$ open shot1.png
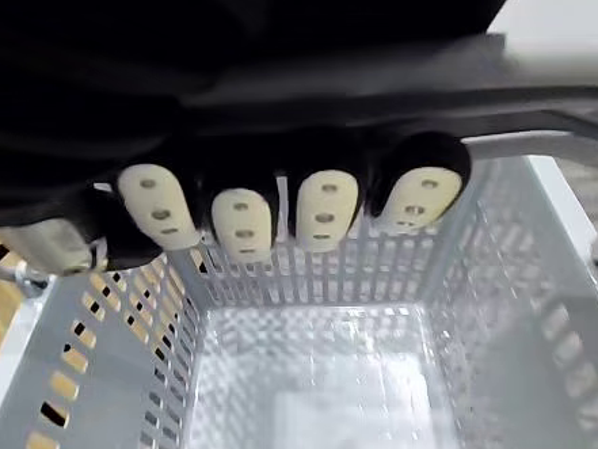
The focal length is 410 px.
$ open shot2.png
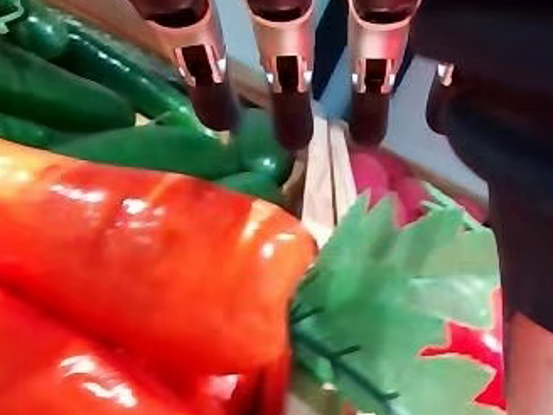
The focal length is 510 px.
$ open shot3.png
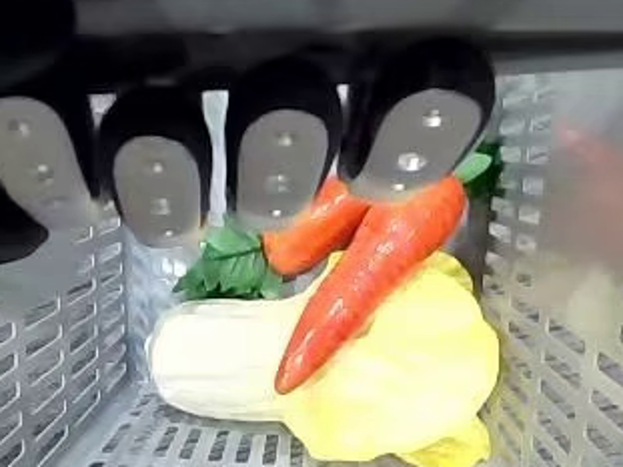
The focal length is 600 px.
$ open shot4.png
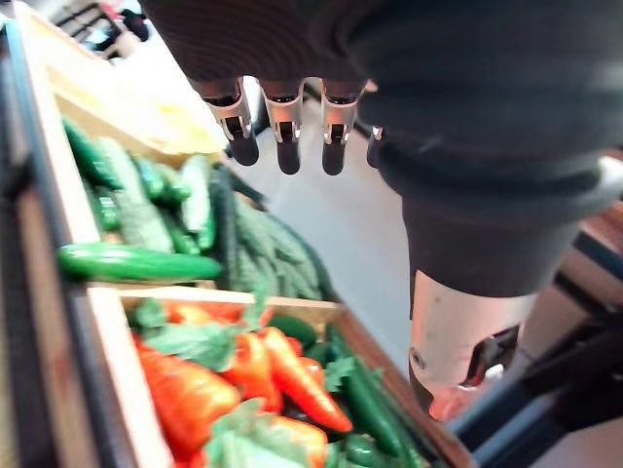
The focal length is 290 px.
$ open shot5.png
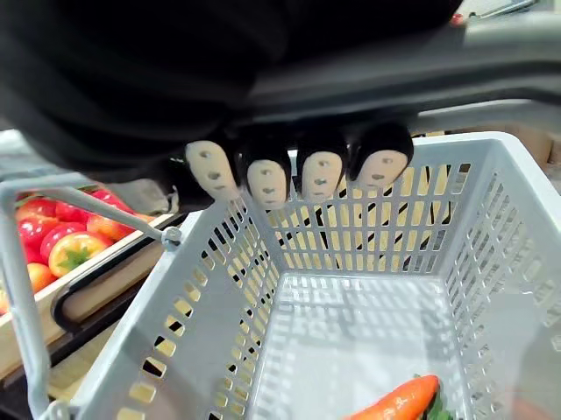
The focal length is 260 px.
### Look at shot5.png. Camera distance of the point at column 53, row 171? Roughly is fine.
~8 cm.

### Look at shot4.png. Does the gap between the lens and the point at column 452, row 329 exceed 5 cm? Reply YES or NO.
YES.

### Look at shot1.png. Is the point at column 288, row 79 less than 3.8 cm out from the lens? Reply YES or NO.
NO.

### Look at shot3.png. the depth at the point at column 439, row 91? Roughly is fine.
~7 cm.

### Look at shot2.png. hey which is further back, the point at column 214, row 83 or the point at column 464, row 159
The point at column 214, row 83.

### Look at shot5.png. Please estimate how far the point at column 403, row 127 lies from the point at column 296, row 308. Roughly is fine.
~31 cm.

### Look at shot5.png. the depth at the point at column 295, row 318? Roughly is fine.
~34 cm.

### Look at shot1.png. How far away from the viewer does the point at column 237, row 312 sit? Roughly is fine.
~39 cm.

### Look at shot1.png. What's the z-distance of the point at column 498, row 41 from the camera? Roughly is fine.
~7 cm.

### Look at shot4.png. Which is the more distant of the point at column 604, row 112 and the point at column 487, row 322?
The point at column 487, row 322.

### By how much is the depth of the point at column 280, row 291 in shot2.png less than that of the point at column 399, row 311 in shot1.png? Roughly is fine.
30 cm.

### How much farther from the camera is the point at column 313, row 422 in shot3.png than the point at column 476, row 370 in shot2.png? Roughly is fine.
21 cm.

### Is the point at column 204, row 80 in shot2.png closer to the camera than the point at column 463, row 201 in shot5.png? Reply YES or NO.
YES.

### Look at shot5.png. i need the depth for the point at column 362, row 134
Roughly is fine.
~7 cm.

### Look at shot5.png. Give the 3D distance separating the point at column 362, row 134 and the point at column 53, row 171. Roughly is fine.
~9 cm.

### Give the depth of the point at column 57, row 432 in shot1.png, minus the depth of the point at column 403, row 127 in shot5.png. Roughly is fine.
10 cm.

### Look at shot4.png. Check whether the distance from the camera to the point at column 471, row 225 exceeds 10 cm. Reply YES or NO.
NO.

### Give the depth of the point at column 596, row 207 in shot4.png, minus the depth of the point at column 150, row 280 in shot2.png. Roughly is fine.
-2 cm.

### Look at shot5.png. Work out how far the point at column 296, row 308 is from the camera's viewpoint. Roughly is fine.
~35 cm.

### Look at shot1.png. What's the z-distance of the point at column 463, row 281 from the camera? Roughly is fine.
~31 cm.

